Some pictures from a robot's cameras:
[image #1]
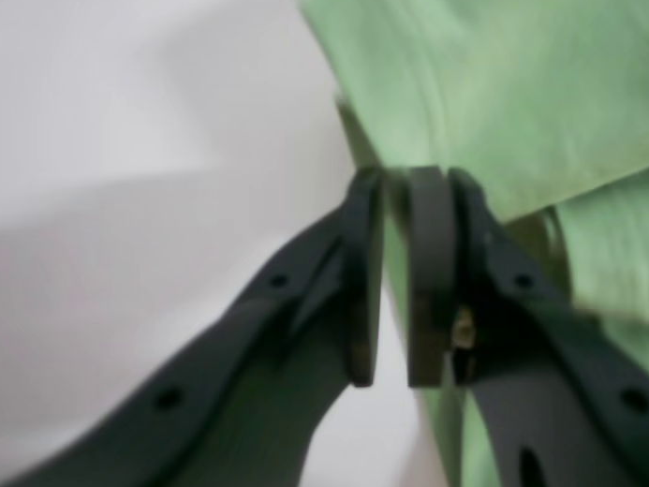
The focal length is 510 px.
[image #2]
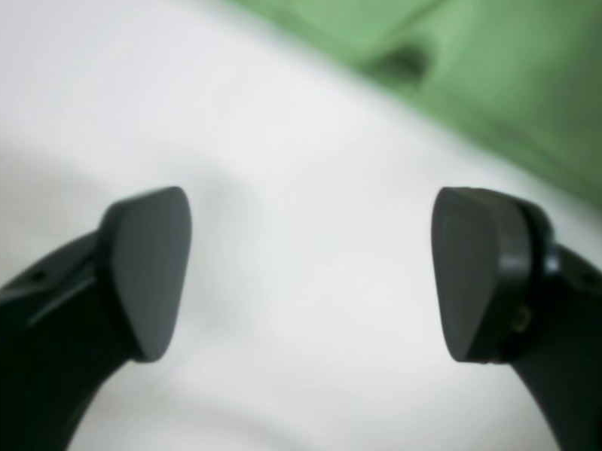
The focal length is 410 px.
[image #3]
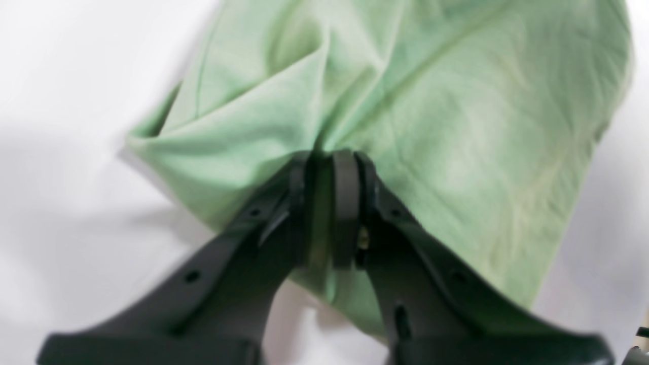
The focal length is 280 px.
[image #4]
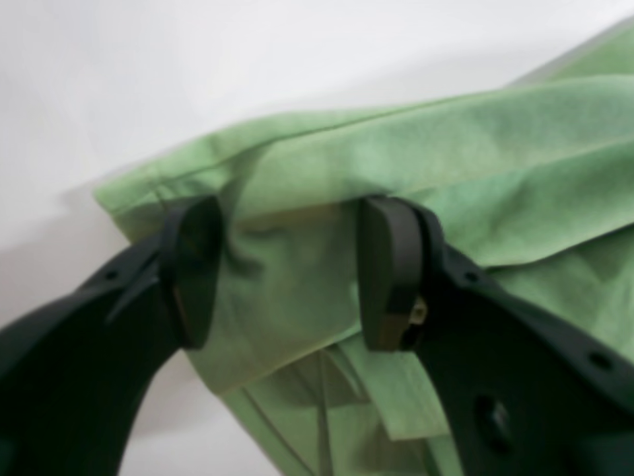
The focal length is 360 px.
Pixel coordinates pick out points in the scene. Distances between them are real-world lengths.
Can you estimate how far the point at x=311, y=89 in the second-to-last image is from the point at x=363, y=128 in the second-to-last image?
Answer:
2.8 cm
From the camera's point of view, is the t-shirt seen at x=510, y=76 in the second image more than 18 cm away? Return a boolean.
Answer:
True
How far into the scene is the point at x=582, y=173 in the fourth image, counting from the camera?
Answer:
11.8 cm
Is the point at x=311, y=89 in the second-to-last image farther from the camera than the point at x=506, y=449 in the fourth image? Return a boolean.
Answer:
True
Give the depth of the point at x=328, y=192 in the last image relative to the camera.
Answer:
10.5 cm
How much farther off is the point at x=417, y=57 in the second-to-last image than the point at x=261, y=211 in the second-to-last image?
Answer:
4.8 cm
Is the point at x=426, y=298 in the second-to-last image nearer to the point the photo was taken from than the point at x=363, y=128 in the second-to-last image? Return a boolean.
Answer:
True
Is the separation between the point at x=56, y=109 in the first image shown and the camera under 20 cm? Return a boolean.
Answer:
True
